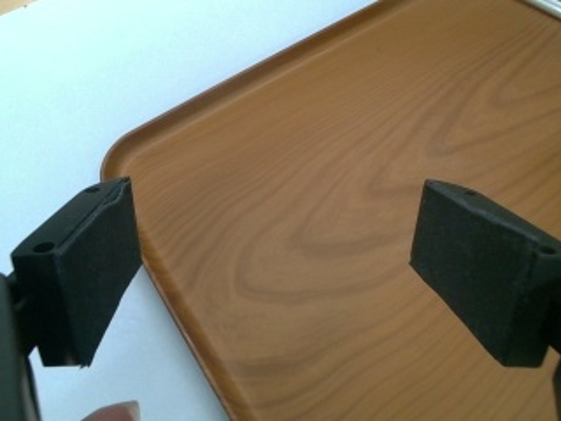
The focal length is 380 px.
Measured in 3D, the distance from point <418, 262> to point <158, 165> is 18 cm.
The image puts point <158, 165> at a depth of 24 cm.
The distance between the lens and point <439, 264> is 10 cm.
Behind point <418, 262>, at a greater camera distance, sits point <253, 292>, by 9 cm.
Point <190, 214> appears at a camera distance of 22 cm.
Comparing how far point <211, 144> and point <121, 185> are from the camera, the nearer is point <121, 185>.
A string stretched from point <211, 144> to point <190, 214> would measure 5 cm.
